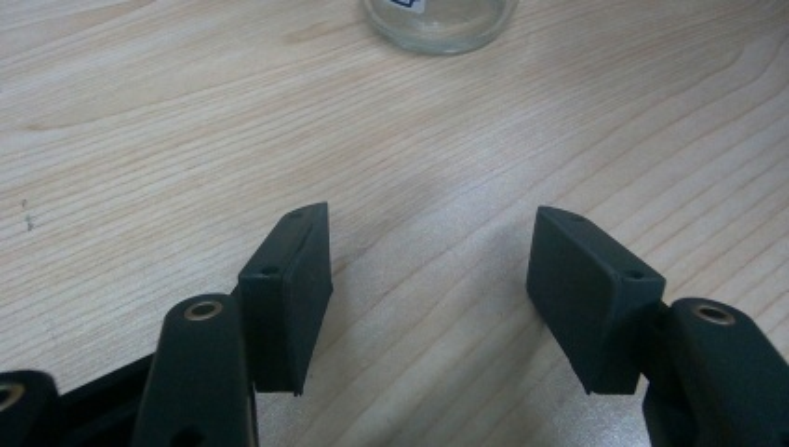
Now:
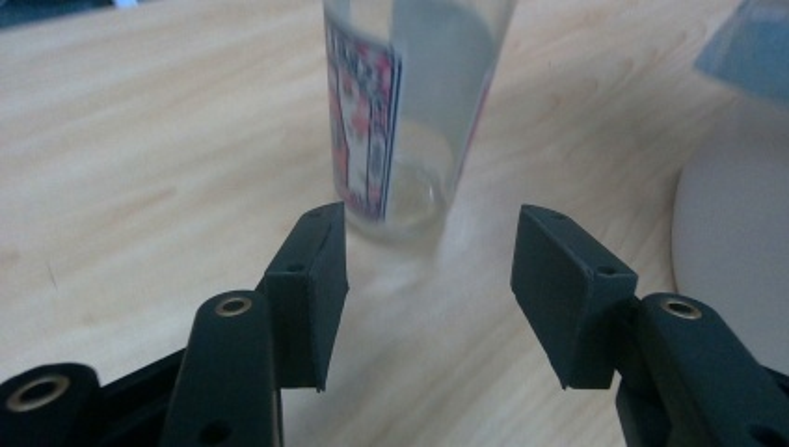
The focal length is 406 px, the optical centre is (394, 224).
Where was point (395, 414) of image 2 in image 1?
[424, 256]
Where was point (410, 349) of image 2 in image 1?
[449, 180]
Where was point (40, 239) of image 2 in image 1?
out of view
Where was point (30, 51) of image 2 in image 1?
out of view
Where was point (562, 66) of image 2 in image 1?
out of view
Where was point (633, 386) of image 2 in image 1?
on the gripper
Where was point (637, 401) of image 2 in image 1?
on the gripper
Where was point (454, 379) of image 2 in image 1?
[512, 219]
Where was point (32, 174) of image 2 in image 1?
out of view
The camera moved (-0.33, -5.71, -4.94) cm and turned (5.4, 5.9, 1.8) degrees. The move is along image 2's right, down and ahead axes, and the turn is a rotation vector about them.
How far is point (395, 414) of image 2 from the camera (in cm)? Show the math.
In image 1: (424, 256)
Lens distortion: small
Without the rotation = (424, 256) rotated by (-5.4, -5.9, -1.8) degrees = (384, 294)
Shift in y = 294 - 414 = -120 px
Pixels from centre = 294 - 224 = 70 px
Depth = (focal length · move down - pixels from centre · move ahead) / shift = (406 · (-5.71) - 70 · (-4.94)) / (-120) = (-2318.26 - (-345.8)) / (-120) = -1972.46 / (-120) = 16.4 cm
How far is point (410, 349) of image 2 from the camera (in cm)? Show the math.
In image 1: (449, 180)
Lens distortion: small
Without the rotation = (449, 180) rotated by (-5.4, -5.9, -1.8) degrees = (406, 218)
Shift in y = 218 - 349 = -131 px
Pixels from centre = 218 - 224 = -6 px
Depth = (focal length · move down - pixels from centre · move ahead) / shift = (406 · (-5.71) - (-6) · (-4.94)) / (-131) = (-2318.26 - 29.64) / (-131) = -2347.9 / (-131) = 17.9 cm
